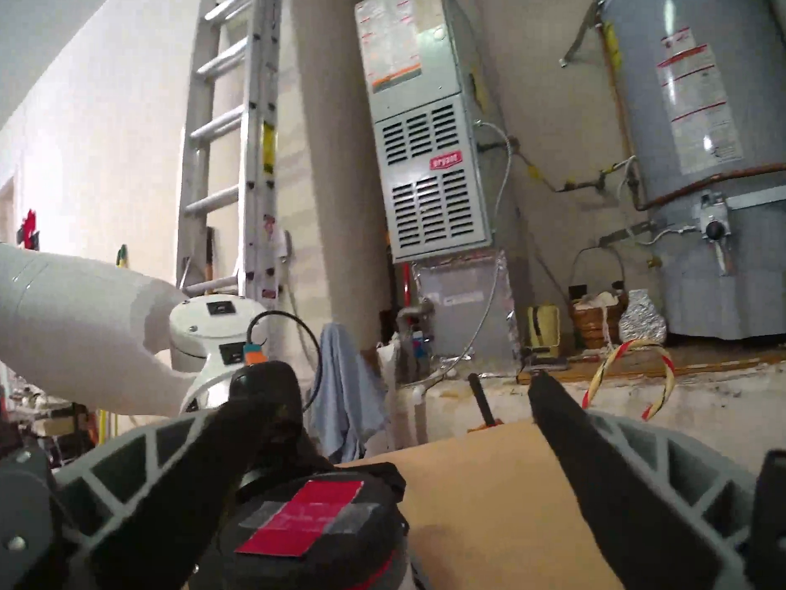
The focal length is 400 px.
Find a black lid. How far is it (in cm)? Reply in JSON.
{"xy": [340, 562], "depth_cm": 11.4}
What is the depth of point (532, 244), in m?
1.873
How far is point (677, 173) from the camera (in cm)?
121.8
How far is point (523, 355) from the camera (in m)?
1.463
